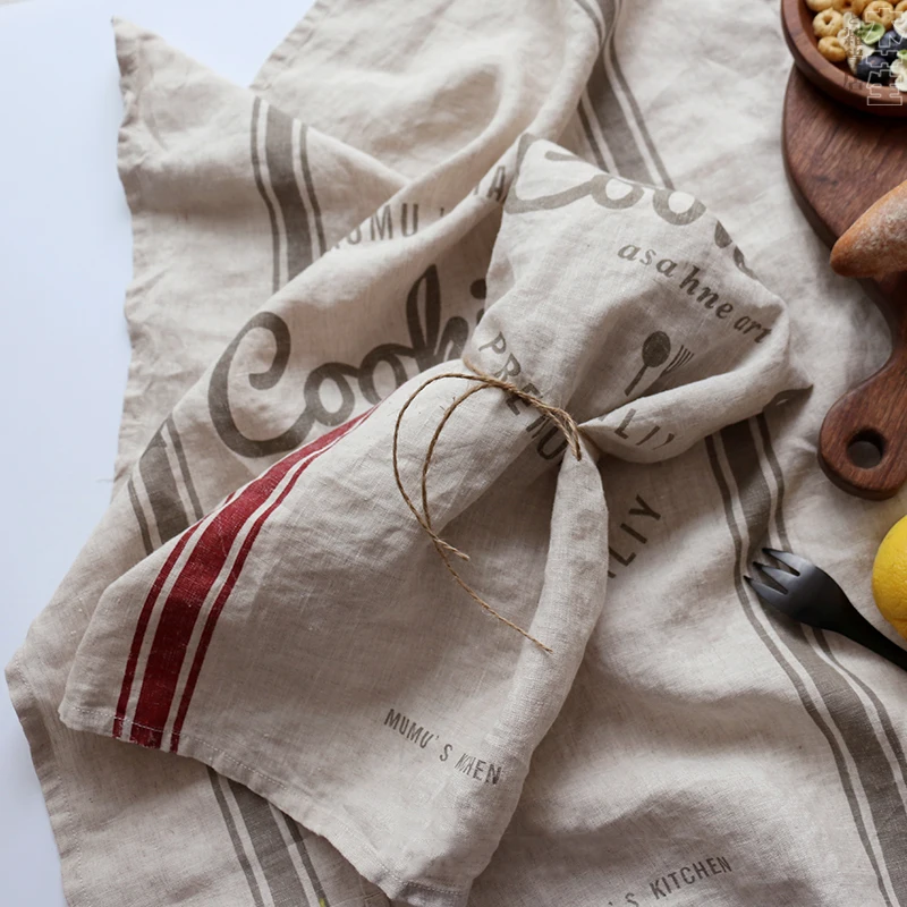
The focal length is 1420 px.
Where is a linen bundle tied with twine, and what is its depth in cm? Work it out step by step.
Location: (508, 488)
Edge pixels: (230, 777), (706, 215)
Size in the image = √((706 − 230)² + (777 − 215)²) = 736 px
Physical size ≈ 35.0 cm
Depth = focal length × physical size ÷ size in the image = 1420 × 35.0 ÷ 736 = 67.5 cm
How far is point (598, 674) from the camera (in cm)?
69.5
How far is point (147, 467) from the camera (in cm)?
71.7
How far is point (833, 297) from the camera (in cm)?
73.8
